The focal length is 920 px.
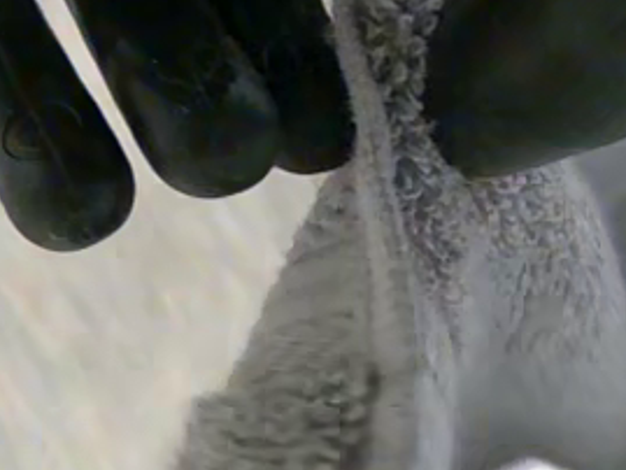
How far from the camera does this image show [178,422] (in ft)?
1.839

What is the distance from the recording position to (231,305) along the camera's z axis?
0.573 metres

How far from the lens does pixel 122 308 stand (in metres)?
0.557

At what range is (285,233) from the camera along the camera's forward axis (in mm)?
584

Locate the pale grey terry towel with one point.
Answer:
[387,361]

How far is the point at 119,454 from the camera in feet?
1.808

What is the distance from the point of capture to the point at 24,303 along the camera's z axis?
54.3 centimetres

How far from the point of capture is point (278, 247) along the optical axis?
0.582 meters

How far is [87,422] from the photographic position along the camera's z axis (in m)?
0.548
